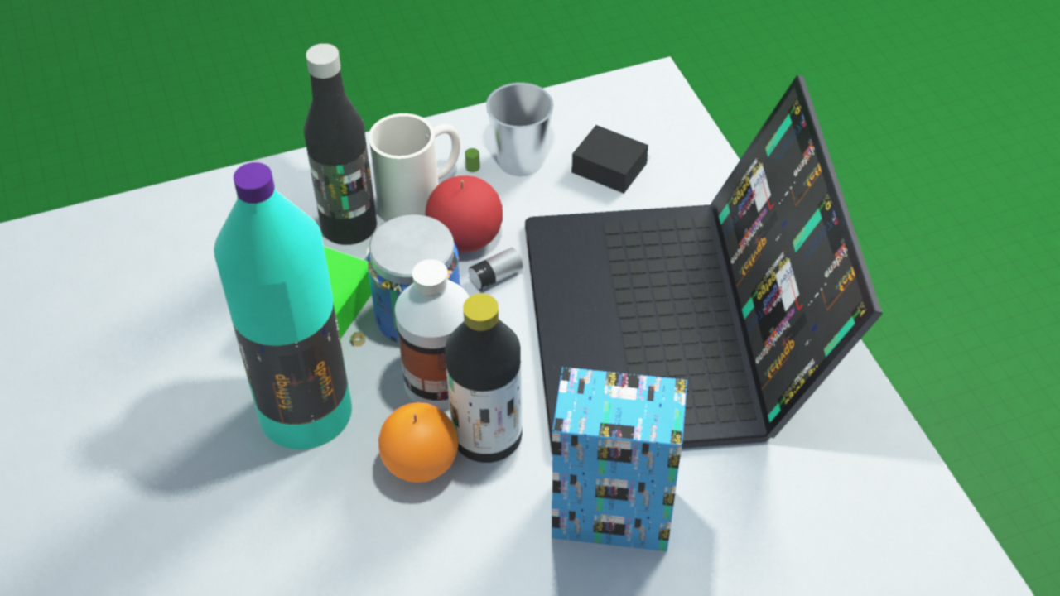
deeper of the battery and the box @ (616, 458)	the battery
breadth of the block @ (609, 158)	0.07m
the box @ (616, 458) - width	0.10m
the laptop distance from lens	1.37m
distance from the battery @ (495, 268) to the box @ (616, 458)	0.34m
